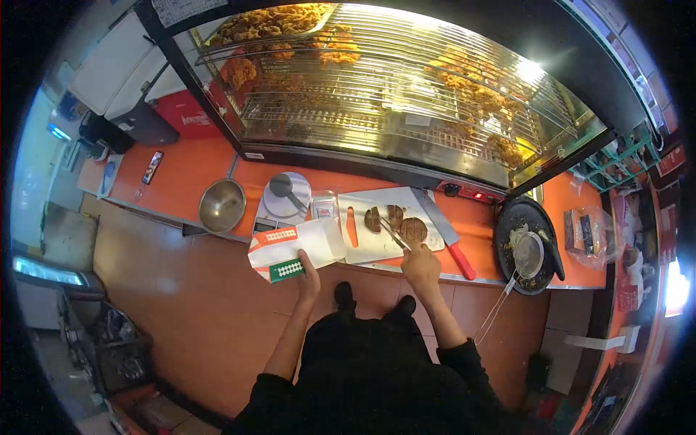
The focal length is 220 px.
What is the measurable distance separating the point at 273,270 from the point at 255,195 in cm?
40.5

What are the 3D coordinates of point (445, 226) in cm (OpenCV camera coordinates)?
(28.3, 0.4, 63.5)

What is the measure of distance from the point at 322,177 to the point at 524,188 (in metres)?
0.61

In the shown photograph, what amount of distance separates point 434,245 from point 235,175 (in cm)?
68.9

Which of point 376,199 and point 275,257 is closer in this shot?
point 275,257

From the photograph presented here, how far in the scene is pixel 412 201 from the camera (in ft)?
2.14

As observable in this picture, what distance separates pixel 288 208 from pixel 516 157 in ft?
2.14

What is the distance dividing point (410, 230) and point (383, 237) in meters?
0.08

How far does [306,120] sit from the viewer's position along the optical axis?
1.893 ft

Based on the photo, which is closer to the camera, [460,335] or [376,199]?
[460,335]

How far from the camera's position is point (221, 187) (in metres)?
0.62

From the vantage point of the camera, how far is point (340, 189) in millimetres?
663

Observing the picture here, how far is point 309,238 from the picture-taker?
528 mm

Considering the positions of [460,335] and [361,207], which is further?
[361,207]

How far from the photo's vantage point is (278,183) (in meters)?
0.61

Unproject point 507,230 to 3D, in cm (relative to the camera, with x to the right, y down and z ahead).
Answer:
(51.4, 1.9, 60.7)

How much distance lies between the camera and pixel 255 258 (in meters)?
0.40

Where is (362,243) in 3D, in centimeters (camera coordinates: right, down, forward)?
(3.0, 5.1, 63.3)

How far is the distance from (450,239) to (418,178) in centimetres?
21.2

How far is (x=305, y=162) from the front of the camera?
738 millimetres

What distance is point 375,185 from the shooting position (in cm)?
66.8
